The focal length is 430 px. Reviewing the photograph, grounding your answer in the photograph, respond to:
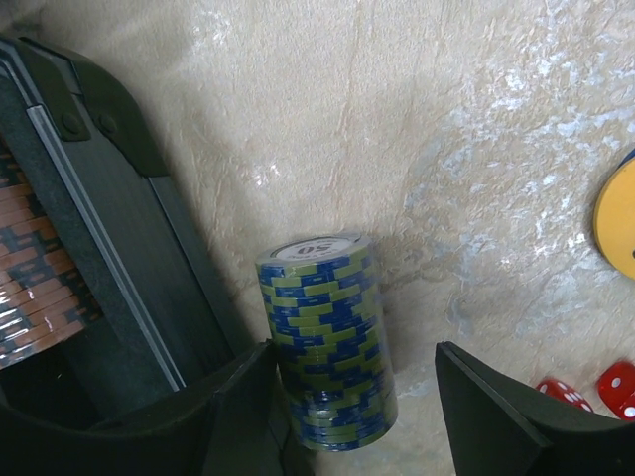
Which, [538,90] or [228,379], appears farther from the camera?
[538,90]

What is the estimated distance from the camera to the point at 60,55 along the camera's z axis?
13.5 cm

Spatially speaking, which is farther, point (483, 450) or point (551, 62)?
point (551, 62)

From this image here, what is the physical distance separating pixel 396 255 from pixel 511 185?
4.9cm

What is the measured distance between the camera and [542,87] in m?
0.14

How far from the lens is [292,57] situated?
15.3 centimetres

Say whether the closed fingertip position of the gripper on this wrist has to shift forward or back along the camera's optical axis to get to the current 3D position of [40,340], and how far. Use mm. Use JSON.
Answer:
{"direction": "back", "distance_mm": 23}

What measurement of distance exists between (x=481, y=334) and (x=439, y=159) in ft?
0.23

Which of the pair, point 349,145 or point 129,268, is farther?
point 349,145

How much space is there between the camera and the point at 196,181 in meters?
0.17

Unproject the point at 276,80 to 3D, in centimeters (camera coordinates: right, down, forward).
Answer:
(-1.4, -5.6, 15.7)

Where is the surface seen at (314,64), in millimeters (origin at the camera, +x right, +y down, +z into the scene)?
(-1, -61, 153)

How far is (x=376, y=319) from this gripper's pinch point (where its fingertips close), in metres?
0.01

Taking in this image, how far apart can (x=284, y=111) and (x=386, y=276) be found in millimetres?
72

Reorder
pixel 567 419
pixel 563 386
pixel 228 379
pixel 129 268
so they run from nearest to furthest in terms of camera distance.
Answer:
pixel 567 419, pixel 228 379, pixel 129 268, pixel 563 386

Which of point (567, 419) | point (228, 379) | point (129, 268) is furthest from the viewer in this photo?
point (129, 268)

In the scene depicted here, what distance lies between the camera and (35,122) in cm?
12.2

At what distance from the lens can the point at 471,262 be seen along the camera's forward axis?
0.513 ft

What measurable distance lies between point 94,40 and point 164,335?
11.4cm

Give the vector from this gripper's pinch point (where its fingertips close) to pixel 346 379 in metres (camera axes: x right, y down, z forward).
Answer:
(-0.004, 0.006, -0.013)

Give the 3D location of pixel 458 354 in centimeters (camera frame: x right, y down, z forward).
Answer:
(4.1, 3.4, 12.0)

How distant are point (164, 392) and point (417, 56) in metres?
0.14

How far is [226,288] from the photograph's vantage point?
181mm

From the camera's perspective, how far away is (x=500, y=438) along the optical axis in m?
0.08

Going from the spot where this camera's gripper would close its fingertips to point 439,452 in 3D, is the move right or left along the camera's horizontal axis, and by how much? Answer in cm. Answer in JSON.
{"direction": "right", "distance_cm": 3.9}

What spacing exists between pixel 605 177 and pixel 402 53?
8.2 cm

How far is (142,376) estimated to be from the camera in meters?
0.14
